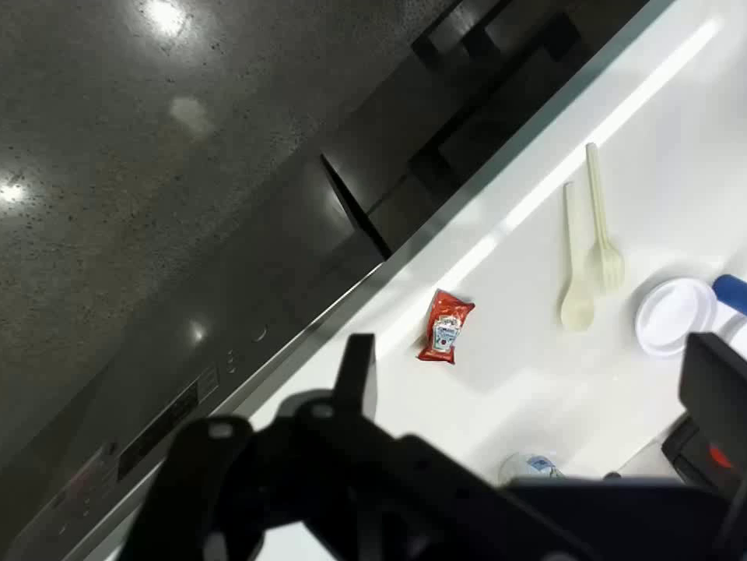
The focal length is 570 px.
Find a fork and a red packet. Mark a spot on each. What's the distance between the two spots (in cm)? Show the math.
Fork: at (608, 257), depth ≈ 53.8 cm
Red packet: at (447, 327), depth ≈ 51.8 cm
Difference in the image plane ≈ 16.6 cm
Depth difference = 53.8 - 51.8 = 2.0 cm
Distance = √(difference in the image plane² + depth difference²) = √(16.6² + 2.0²) = 16.7 cm
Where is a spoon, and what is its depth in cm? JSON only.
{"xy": [577, 291], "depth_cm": 54.7}
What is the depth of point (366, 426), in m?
0.11
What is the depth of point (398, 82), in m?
1.05
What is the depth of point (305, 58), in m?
1.20
